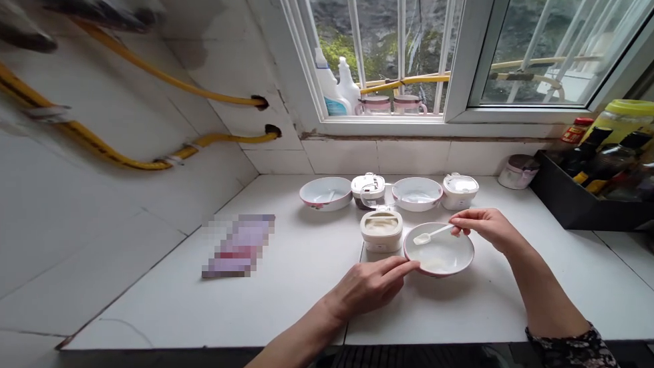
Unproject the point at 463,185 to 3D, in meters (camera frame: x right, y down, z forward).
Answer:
(0.285, 0.005, 0.387)

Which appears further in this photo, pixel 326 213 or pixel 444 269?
pixel 326 213

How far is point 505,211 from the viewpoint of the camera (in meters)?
0.408

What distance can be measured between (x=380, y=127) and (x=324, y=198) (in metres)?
0.283

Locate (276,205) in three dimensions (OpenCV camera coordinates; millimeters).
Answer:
(-118, 72, 625)

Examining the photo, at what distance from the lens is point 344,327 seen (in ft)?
0.999

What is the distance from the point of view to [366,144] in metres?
0.564

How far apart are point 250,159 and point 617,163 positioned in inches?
34.77

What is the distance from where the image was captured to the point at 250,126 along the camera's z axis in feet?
2.028

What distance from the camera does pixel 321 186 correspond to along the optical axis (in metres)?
0.573

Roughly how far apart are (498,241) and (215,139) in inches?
25.52

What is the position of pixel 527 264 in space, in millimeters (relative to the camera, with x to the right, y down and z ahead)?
(256, 145, 207)

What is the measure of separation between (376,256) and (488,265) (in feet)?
0.688

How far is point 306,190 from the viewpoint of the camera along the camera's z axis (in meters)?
0.561

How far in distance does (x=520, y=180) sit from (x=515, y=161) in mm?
73

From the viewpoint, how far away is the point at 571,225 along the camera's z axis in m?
0.298

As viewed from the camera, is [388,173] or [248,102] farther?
[388,173]

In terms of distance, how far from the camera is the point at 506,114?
424 millimetres

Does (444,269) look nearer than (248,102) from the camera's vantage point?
Yes

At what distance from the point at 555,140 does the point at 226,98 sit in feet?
2.566

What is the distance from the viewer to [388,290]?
10.90 inches
